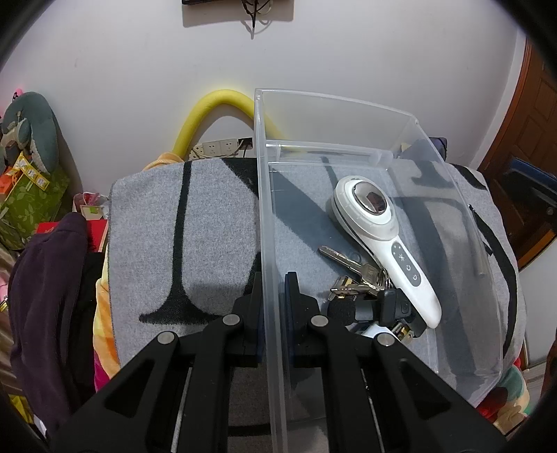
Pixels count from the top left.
Along the camera's viewing axis, the power strip at 218,148 is 983 mm out.
The z-distance from the camera to the grey blanket at 216,223 is 170 mm.
The vector from the yellow foam tube at 216,101 to the point at 282,265 has a length of 837 mm.
For the black key fob at 393,307 versus the yellow foam tube at 216,101, the deeper object is the yellow foam tube.
Along the camera's viewing axis, the point at 167,322 is 126 mm out.
Between the point at 217,122 and the point at 282,265, the more distant from the lens is the point at 217,122.
